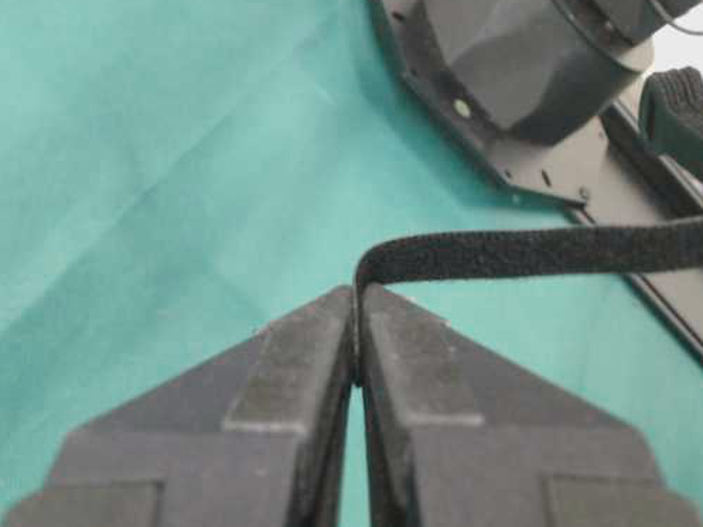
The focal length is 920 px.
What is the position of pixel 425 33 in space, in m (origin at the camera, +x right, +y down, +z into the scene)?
(0.036, -0.116, 0.489)

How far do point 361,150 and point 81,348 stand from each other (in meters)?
0.184

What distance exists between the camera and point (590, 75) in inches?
18.88

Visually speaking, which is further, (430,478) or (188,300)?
(188,300)

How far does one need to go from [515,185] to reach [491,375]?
391 millimetres

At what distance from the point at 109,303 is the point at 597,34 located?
0.911 feet

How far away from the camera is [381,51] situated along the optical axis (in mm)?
489

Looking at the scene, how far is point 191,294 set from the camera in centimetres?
34.7

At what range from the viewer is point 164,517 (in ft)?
0.278

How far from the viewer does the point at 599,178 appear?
22.80 inches

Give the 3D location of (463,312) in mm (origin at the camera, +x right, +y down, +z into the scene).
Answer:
(51, 23, 448)

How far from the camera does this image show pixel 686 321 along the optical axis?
57.7 cm

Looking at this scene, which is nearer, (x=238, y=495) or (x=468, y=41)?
(x=238, y=495)

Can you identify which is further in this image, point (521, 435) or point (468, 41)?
point (468, 41)

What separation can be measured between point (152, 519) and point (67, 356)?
0.231 m

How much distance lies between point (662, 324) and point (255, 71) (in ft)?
0.957

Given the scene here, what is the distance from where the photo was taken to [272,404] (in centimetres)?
10.3

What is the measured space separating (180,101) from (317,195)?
0.070 metres

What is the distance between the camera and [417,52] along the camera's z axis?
18.85 inches

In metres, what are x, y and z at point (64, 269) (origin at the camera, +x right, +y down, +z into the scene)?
(-0.094, 0.002, 0.317)

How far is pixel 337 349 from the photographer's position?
0.127m

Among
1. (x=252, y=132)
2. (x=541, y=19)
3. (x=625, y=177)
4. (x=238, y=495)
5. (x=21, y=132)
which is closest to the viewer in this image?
(x=238, y=495)

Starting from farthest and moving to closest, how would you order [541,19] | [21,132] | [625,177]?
[625,177]
[541,19]
[21,132]
